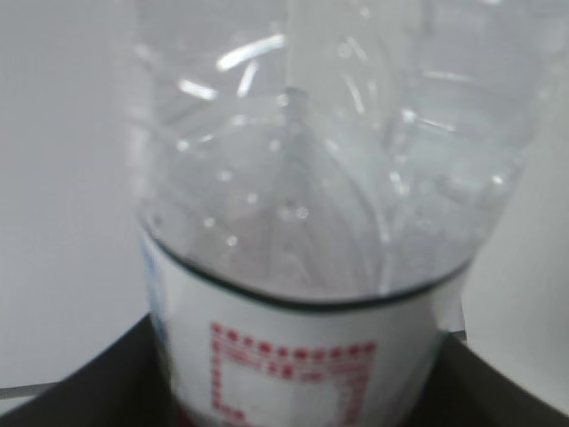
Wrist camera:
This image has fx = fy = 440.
Looking at this photo, what's the depth of the spot at x=428, y=380? [inches] Roughly is fine. Tell me briefly.
Answer:
About 4 in from the camera.
Is the spot at x=19, y=270 at less than 30 in from the camera? Yes or no?
Answer:
Yes
How far away does the spot at x=77, y=326 sit from the point where this was shot? [inches] Roughly is fine. Tell me briefly.
Answer:
That's 13 in.
Depth reading at the spot at x=83, y=151? [inches] Roughly is fine. Tell me briefly.
Answer:
13 in from the camera.
